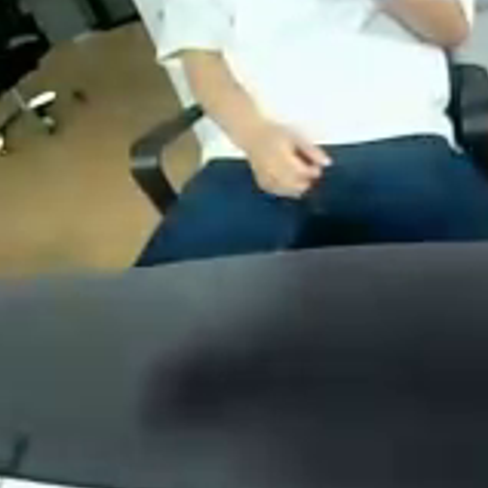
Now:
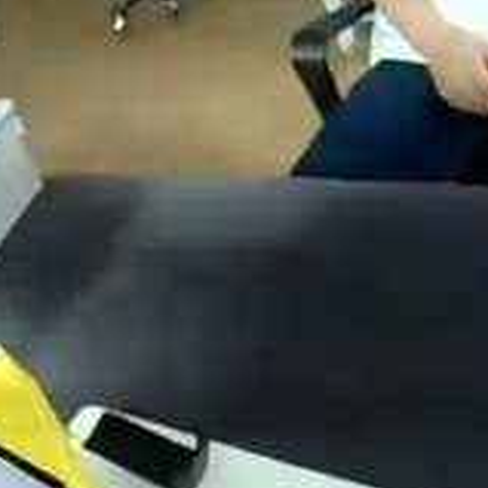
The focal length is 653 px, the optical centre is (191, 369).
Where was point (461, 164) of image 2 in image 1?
[289, 237]
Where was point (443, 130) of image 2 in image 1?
[269, 213]
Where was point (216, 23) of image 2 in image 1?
[89, 134]
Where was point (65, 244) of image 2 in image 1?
out of view
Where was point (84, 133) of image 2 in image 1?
out of view
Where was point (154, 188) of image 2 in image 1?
out of view
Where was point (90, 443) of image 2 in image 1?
out of view
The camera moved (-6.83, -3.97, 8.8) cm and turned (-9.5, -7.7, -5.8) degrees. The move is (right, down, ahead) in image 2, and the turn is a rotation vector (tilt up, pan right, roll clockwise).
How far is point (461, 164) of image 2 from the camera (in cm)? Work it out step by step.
In image 1: (289, 237)
Lens distortion: too large to triangulate
Estimated depth ≈ 70.2 cm
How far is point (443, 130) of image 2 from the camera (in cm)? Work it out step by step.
In image 1: (269, 213)
Lens distortion: too large to triangulate
Estimated depth ≈ 70.8 cm
